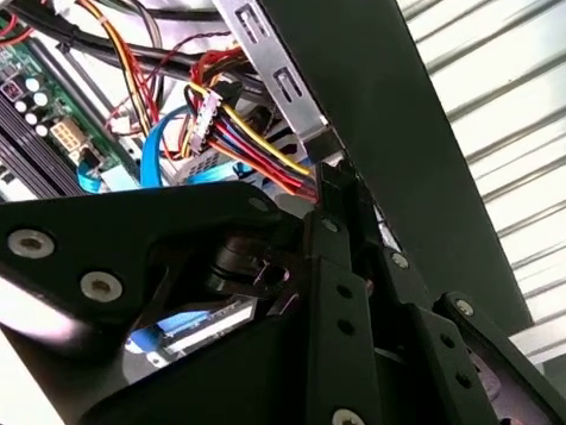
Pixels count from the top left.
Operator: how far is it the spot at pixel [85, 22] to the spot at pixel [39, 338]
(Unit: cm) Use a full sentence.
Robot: The 3D distance between the spot at pixel [85, 22] and the spot at pixel [39, 338] comes to 25.0 cm.
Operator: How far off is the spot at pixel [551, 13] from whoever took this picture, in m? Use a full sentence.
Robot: From where the picture was taken, the spot at pixel [551, 13] is about 0.307 m away.
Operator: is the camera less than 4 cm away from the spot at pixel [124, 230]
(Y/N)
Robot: N
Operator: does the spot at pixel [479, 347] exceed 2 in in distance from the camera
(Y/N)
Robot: Y
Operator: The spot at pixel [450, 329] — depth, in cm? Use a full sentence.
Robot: From the lens, the spot at pixel [450, 329] is about 9.7 cm away.
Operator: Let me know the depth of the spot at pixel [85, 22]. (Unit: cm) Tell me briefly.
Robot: The depth of the spot at pixel [85, 22] is 27.2 cm.
